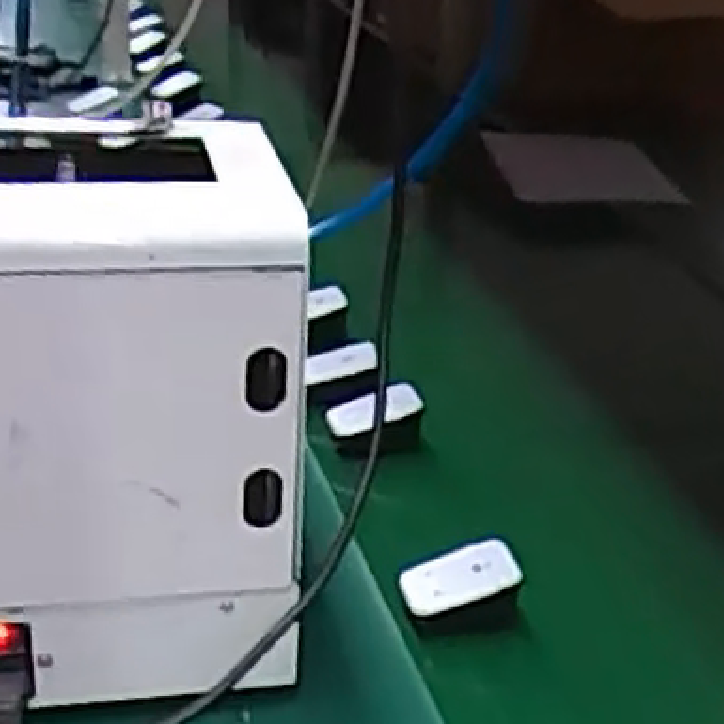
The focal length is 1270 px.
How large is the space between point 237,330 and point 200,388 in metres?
0.033

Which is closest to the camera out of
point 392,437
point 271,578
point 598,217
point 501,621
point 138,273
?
point 138,273

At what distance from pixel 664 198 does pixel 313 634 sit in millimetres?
902

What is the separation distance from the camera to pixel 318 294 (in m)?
1.096

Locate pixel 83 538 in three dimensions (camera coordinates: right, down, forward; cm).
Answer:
(-13.4, 8.5, 60.6)

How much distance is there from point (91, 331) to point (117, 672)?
19.5 centimetres

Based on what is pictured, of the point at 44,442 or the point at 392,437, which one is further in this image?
the point at 392,437

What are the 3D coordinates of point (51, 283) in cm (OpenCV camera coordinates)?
(-13.2, -3.4, 54.2)

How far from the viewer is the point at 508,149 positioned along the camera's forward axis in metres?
1.588

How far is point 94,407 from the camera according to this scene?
22.60 inches

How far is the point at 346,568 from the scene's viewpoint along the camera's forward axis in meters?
0.732

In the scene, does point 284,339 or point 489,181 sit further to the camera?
point 489,181

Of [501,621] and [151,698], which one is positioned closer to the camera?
[151,698]

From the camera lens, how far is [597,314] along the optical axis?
1583mm

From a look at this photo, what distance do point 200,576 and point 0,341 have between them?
0.160 metres

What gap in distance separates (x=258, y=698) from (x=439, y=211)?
3.126ft

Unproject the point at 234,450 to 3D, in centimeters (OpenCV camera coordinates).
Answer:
(-6.1, 4.2, 60.0)

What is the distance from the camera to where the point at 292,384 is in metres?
0.593

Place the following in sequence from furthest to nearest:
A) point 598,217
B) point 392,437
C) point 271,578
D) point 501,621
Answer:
1. point 598,217
2. point 392,437
3. point 501,621
4. point 271,578

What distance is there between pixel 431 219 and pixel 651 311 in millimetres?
292

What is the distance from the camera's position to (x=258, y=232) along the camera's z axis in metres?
0.571

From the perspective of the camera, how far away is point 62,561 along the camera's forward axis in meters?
0.610

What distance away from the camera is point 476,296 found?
5.193 ft
